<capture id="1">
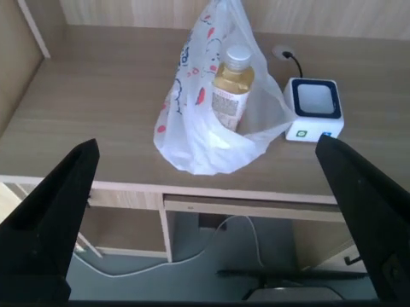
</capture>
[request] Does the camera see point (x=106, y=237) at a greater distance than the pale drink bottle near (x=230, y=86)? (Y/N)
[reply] Y.
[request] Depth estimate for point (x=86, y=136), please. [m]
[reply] 0.53 meters.
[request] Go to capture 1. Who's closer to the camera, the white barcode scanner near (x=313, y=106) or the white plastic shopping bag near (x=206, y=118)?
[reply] The white plastic shopping bag.
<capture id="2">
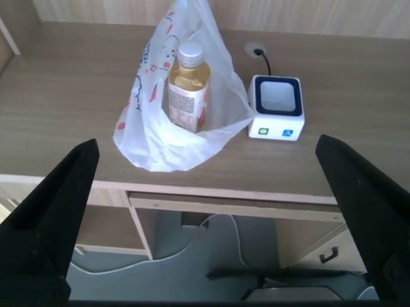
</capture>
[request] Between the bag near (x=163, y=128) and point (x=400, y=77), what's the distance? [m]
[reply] 0.60 meters.
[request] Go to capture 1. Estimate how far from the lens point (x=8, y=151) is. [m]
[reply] 0.50 meters.
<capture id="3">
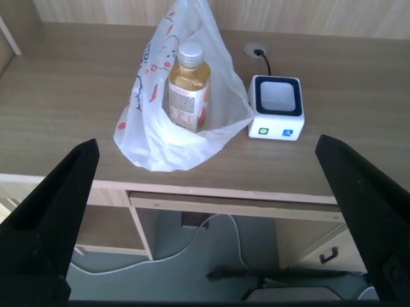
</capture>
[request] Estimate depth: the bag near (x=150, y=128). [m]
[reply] 0.43 meters.
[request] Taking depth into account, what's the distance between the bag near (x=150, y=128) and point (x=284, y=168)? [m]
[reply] 0.25 meters.
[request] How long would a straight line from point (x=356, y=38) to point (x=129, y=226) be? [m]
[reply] 0.93 meters.
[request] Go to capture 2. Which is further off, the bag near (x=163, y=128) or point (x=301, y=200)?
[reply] Point (x=301, y=200).
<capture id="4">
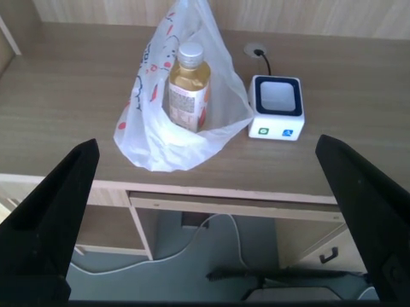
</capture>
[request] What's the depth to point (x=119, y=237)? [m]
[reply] 1.01 meters.
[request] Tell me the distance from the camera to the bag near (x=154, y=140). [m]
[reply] 0.44 meters.
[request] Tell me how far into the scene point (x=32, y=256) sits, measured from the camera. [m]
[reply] 0.07 meters.
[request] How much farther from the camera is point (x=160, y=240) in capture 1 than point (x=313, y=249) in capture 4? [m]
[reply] 0.19 meters.
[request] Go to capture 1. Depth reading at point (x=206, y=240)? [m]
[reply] 1.15 meters.
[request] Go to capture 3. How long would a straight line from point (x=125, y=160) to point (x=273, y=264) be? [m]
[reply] 0.85 meters.
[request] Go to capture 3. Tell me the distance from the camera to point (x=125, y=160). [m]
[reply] 0.50 meters.
